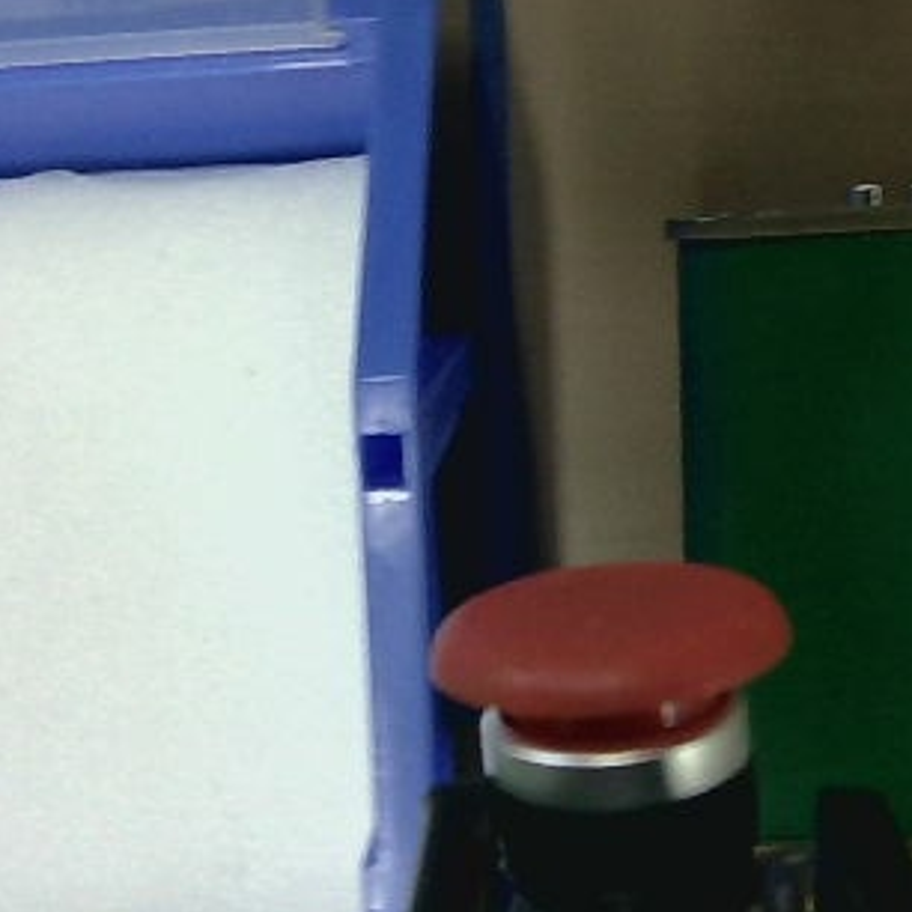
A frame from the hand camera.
depth from camera for the red button
Tell me briefly. Roughly 14.8 centimetres.
How much does the red button measure along its longest side? Tell me briefly. Best guess, 3.9 centimetres.
